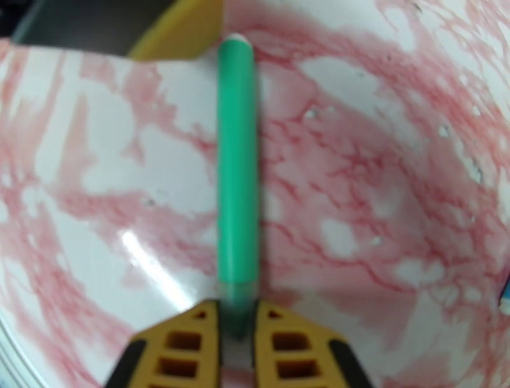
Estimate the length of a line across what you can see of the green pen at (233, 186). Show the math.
Actual size ≈ 1.4 cm
Endpoints: (218, 186), (257, 186)
Size in pixels = 257 - 218 = 39 px
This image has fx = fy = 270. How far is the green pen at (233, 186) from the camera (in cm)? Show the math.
Distance = focal length × actual size / size in pixels = 270 × 1.4 / 39 = 9.7 cm
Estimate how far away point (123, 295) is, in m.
0.102
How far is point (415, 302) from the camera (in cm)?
8.8
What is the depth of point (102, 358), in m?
0.099
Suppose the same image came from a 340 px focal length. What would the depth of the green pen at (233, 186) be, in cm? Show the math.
Distance = focal length × actual size / size in pixels = 340 × 1.4 / 39 = 12.2 cm
